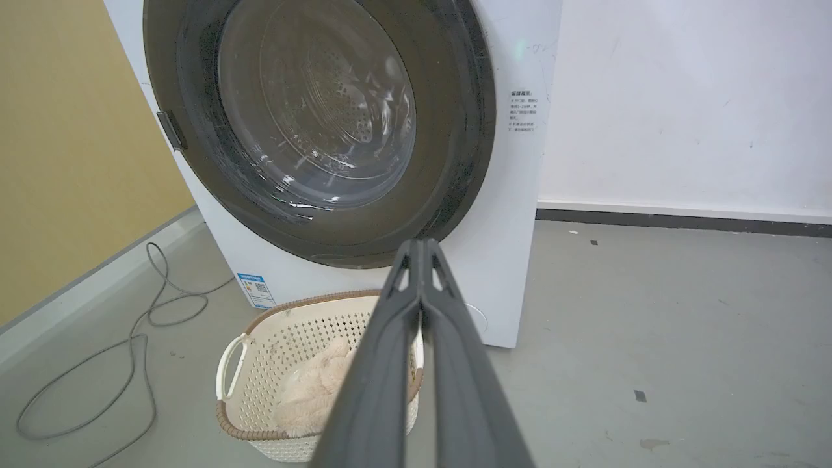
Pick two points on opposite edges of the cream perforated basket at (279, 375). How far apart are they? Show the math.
Physical size ~ 25.0 cm
Edges: (251, 443), (312, 298)
Size in pixels = sqrt((312 - 251)**2 + (443 - 298)**2) = 157 px
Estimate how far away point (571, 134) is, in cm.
86.1
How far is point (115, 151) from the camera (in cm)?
92.5
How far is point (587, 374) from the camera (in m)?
0.599
